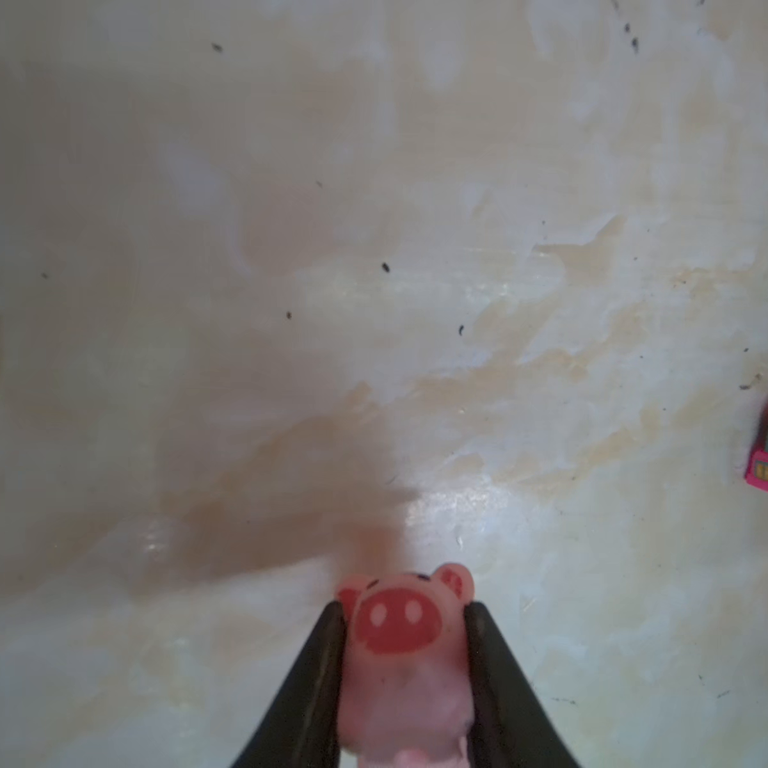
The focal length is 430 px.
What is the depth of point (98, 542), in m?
0.095
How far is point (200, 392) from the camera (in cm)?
9.4
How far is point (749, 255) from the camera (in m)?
0.132
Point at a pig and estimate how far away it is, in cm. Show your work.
Position in the image: (404, 697)
Edge pixels: (343, 666), (468, 665)
Apparent span = √((468 − 343)² + (666 − 665)²) = 125 px
Actual span ≈ 2.2 cm
Depth = focal length × actual span / apparent span = 430 × 2.2 / 125 = 7.6 cm
